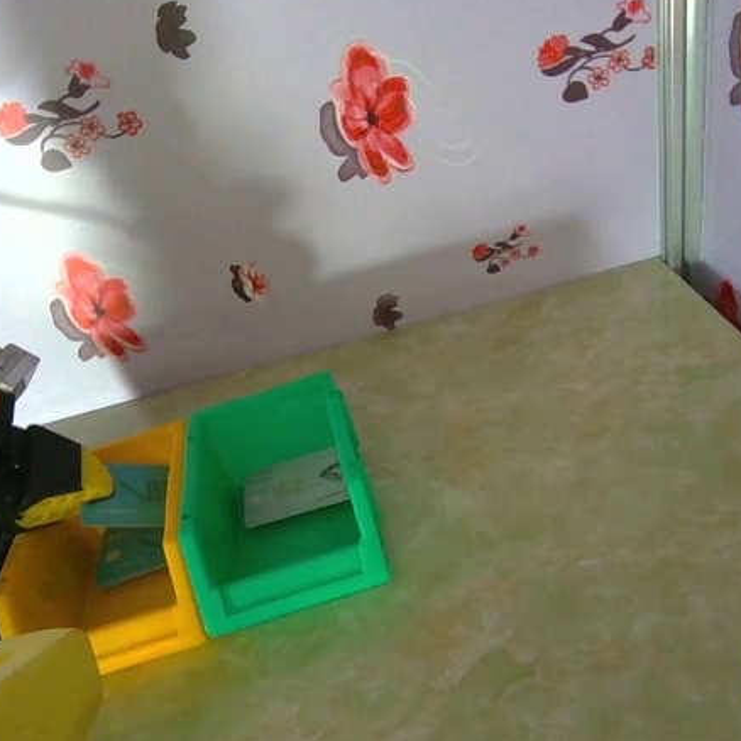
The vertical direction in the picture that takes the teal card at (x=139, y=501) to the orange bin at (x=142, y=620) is down.
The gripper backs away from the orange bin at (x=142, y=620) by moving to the right.
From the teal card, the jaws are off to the right as seen in the photo.
